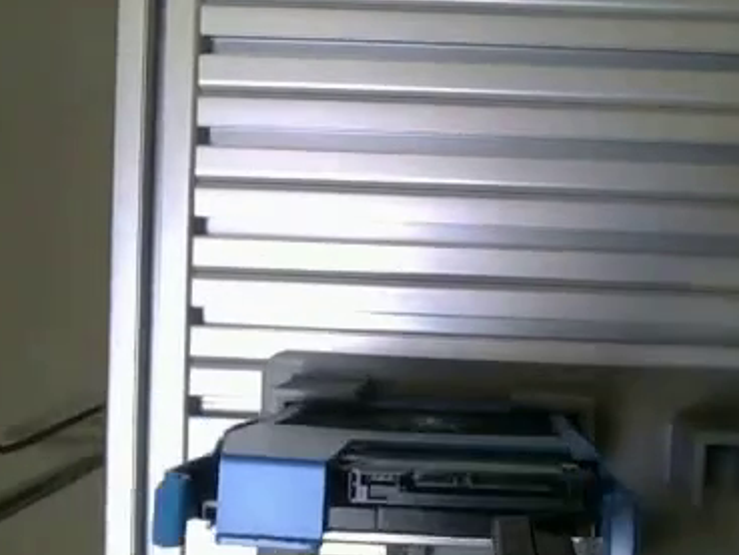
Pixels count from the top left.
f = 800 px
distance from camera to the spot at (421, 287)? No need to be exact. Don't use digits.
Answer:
Thirty-five centimetres
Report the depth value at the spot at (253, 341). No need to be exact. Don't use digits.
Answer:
Thirty-six centimetres
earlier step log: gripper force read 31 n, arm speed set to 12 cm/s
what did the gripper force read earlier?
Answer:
31 n
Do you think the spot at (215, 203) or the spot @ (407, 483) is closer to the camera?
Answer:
The spot @ (407, 483)
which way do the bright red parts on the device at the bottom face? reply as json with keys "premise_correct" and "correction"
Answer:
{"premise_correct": false, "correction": "the brightly coloured parts on the device at the bottom are blue, not red"}
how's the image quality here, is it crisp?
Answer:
no, a bit soft and blurry, with bright glare
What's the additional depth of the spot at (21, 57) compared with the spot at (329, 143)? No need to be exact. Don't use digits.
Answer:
Eighty-eight centimetres
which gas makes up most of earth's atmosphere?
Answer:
nitrogen
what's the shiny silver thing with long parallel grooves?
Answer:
a slatted metal surface
